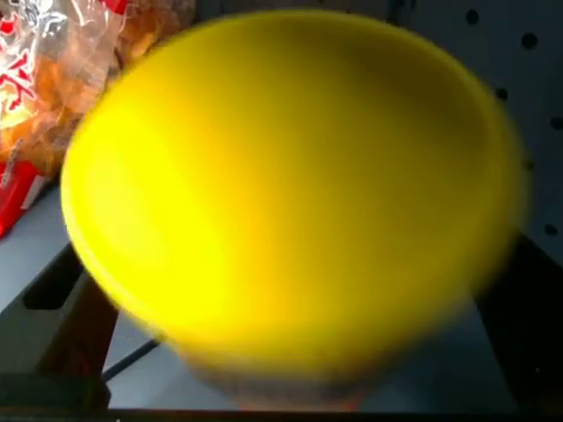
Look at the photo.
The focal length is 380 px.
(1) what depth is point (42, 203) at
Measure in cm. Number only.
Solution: 32
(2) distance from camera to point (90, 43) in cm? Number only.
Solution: 27
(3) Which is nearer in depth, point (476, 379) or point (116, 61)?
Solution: point (476, 379)
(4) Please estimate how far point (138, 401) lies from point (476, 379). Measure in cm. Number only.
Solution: 20
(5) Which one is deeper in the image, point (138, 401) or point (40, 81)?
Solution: point (40, 81)
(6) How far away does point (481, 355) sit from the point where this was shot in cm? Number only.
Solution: 23
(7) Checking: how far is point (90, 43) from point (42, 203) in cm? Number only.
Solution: 14
